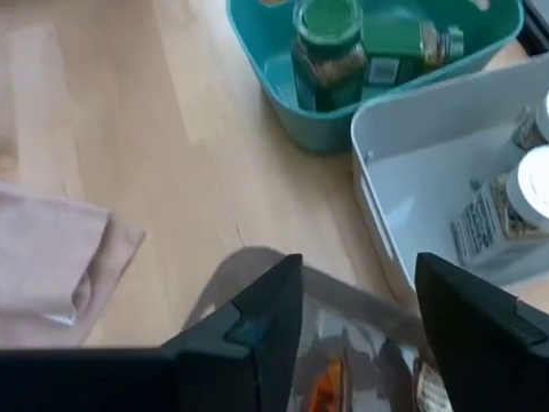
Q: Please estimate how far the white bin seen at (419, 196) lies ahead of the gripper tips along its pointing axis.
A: 19.4 cm
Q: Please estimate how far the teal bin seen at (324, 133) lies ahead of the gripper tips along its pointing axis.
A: 17.6 cm
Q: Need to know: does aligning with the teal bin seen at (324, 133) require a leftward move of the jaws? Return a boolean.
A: true
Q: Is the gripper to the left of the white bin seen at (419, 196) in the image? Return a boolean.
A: true
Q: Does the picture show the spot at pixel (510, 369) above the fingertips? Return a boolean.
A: false
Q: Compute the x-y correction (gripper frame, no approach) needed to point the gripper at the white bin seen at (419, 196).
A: right: 6.7 cm / down: 4.6 cm
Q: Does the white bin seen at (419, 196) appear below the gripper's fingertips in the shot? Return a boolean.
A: false
